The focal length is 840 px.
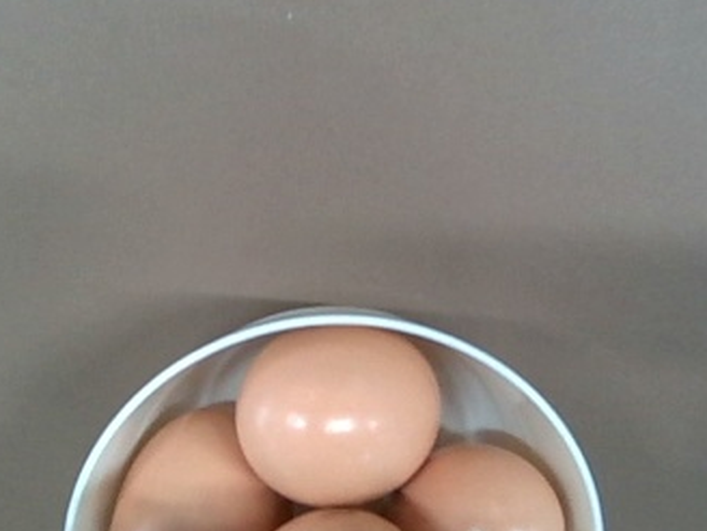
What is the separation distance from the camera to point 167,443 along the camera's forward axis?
18.5cm

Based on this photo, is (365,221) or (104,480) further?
(365,221)

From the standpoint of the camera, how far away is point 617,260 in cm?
21.5

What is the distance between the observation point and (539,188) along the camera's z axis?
210 millimetres

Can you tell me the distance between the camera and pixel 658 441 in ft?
0.75

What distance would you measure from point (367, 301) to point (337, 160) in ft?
0.12

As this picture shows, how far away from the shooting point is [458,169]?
0.21 metres

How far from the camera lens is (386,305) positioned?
215 mm

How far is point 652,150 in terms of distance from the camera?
8.22 inches

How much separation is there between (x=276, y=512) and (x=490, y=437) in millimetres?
55

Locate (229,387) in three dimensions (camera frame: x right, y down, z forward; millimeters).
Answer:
(-30, 30, 205)

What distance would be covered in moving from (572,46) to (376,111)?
50 millimetres

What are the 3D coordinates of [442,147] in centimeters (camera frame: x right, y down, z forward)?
(2.2, -2.9, 20.6)

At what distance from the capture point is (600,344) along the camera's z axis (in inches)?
8.67

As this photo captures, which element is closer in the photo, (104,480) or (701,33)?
(104,480)

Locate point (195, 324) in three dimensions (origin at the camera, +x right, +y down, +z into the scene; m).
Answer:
(-0.041, 0.015, 0.214)

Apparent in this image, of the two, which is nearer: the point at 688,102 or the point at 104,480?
the point at 104,480

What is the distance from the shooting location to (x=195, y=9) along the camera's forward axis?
0.20 metres

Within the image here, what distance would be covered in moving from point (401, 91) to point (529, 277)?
0.189 feet

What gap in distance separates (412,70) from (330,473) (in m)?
0.10

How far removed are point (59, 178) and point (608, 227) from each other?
5.43 inches
